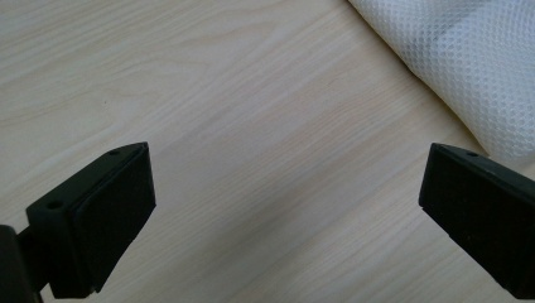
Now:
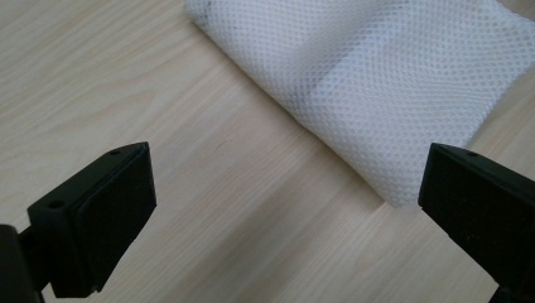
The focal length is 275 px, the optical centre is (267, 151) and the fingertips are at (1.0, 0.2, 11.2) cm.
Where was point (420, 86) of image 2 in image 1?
out of view
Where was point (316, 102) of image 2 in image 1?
[434, 55]
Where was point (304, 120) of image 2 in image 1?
[419, 71]
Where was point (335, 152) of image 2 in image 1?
[446, 104]
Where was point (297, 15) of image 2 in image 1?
out of view
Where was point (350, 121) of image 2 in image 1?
[470, 74]
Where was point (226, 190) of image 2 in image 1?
[335, 121]
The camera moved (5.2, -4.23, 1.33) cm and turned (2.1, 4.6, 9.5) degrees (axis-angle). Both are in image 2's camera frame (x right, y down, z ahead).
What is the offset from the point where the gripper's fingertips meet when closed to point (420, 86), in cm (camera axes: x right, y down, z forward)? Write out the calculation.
In image 1: out of view, so can't triangulate
Depth ≈ 17.1 cm
Right of the camera = (x - centre x) × depth / focal length = (420 - 267) × 17.1 / 275 = 9.5 cm
Down from the camera = (y - centre y) × depth / focal length = (86 - 151) × 17.1 / 275 = -4.0 cm
From the fingertips = (right, down, depth) - fingertips = (9.5, -4.0, 17.1) - (1.0, 0.2, 11.2) = (8.5, -4.2, 5.9) cm
Is that point where the fingertips would close? no
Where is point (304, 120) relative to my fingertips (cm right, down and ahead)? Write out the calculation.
In image 1: (419, 71)
Lens distortion: small
Without the rotation = (419, 71) rotated by (-2.1, -4.6, -9.5) degrees = (376, 64)
Disparity in x = 376 - 304 = 72 px
Pixels from centre = 376 - 267 = 109 px
Depth = (focal length × move right - pixels from centre × move ahead) / disparity = (275 × 5.2 - 109 × 1.33) / 72 = (1430 - 144.97) / 72 = 1285.03 / 72 = 17.8 cm
Right of the camera = (x - centre x) × depth / focal length = (304 - 267) × 17.8 / 275 = 2.4 cm
Down from the camera = (y - centre y) × depth / focal length = (120 - 151) × 17.8 / 275 = -2.0 cm
From the fingertips = (right, down, depth) - fingertips = (2.4, -2.0, 17.8) - (1.0, 0.2, 11.2) = (1.4, -2.2, 6.6) cm
Is that point where the fingertips would close? no
